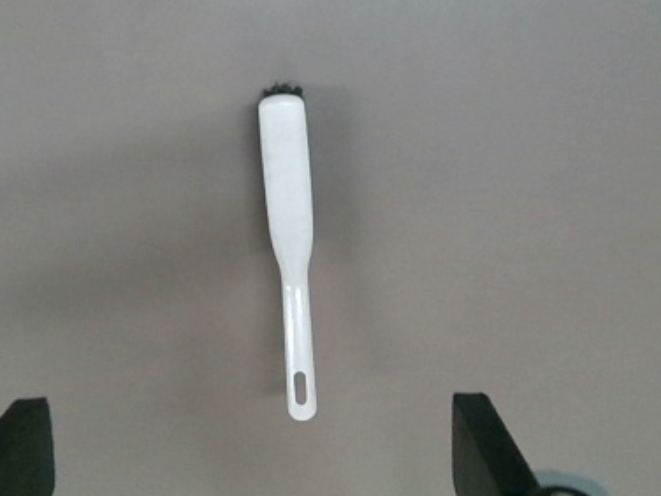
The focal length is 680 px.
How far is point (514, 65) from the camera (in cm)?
60.2
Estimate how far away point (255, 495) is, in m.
0.70
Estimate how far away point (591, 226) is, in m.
0.63
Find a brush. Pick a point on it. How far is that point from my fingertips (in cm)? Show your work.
Where the fingertips would meet: at (253, 407), depth ≈ 16.4 cm
Brush: at (290, 247), depth ≈ 59.9 cm
Ahead = object depth - fingertip depth = 59.9 - 16.4 = 43.5 cm
Right of the fingertips ≈ 0.5 cm
Down from the fingertips ≈ 1.7 cm
Total distance = √(ahead² + right² + down²) = √(43.5² + 0.5² + 1.7²) = 43.5 cm
